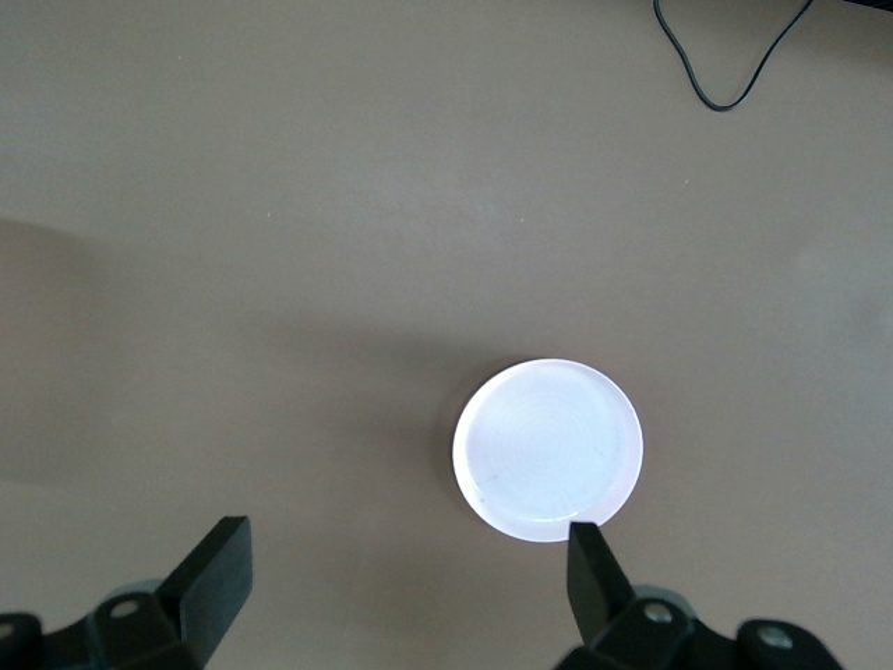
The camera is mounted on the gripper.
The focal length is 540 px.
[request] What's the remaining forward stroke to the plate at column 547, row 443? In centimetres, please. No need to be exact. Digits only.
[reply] 36
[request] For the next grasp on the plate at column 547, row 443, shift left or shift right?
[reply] right
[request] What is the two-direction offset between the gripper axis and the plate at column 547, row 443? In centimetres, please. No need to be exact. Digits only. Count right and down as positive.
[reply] [11, 9]
